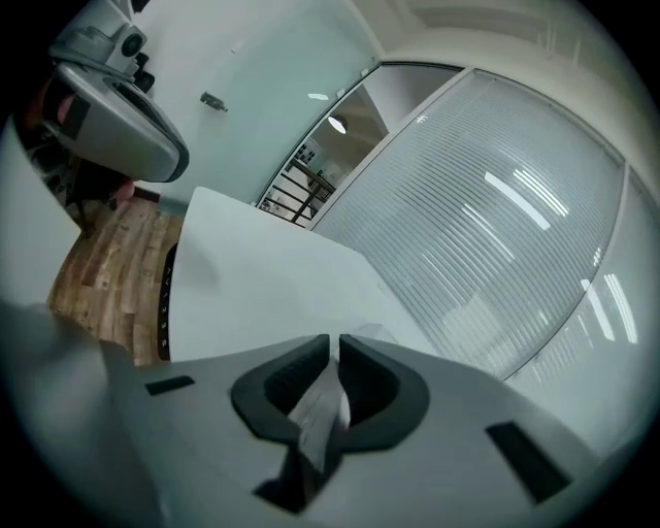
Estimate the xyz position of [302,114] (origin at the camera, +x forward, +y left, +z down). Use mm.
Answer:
(1110, 278, -1319)

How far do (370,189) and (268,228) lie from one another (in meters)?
0.585

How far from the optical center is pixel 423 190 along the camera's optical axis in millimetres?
566

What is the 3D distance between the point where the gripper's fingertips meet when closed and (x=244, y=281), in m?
0.121

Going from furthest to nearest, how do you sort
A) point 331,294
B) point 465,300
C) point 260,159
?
1. point 260,159
2. point 465,300
3. point 331,294

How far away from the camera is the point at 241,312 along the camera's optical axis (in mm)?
141

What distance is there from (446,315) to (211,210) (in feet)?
2.250

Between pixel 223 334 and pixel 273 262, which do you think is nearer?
pixel 223 334

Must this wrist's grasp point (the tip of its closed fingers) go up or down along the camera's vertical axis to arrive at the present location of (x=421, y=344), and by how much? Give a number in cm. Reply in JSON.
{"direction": "down", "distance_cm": 20.0}

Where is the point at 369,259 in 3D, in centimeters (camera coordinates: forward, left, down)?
(65.0, -15.6, 0.3)

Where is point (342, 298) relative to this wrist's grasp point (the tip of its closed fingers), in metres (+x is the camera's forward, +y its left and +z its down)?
(0.184, -0.026, 0.023)

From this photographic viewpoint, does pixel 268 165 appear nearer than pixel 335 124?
Yes

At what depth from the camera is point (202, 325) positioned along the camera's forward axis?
10.4 cm

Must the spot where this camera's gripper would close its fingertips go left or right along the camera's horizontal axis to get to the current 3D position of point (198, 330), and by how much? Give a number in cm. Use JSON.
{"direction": "left", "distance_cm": 10.5}

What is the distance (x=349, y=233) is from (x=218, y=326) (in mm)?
666

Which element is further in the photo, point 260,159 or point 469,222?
point 260,159

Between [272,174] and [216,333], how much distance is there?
1.699 metres

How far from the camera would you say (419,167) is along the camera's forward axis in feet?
1.923

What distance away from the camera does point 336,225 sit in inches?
30.65

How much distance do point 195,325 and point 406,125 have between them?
1.071 meters

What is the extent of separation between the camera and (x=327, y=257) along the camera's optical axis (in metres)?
0.383

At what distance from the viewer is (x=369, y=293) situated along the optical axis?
401 millimetres

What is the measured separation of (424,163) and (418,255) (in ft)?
1.393

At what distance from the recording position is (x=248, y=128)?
97.9cm

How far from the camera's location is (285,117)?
1058 millimetres

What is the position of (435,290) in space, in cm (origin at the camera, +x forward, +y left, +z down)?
(48.5, -36.2, 11.2)

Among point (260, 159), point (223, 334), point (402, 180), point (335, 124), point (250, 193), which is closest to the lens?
point (223, 334)
